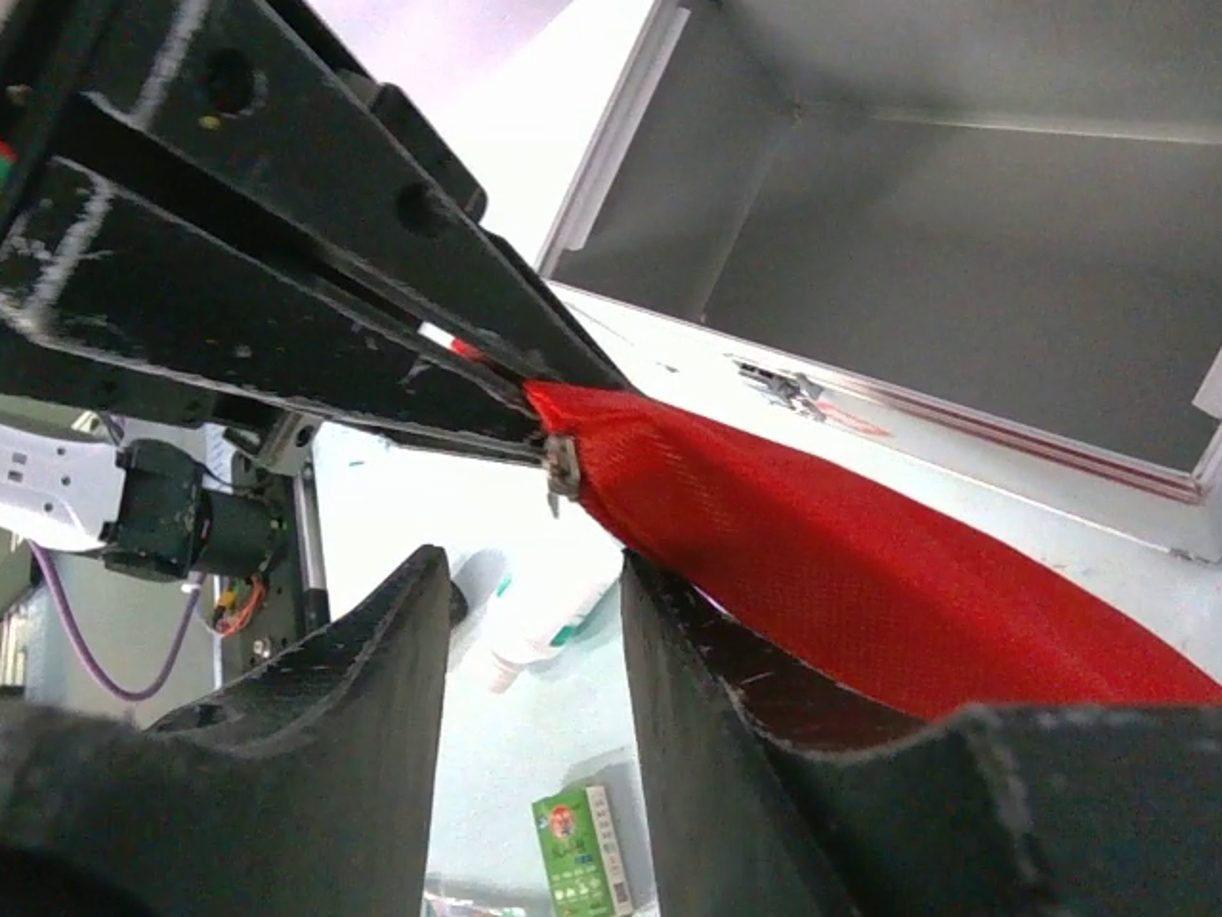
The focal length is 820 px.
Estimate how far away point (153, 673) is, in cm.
71.8
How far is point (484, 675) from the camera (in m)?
0.435
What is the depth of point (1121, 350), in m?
0.307
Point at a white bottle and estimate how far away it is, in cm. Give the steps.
Location: (564, 564)
Edge pixels: (509, 577), (574, 634)
Apparent size = sqrt((574 - 509)**2 + (634 - 577)**2) = 86 px
Real size ~ 4.4 cm
Distance from the camera = focal length * real size / apparent size = 820 * 4.4 / 86 = 42.0 cm
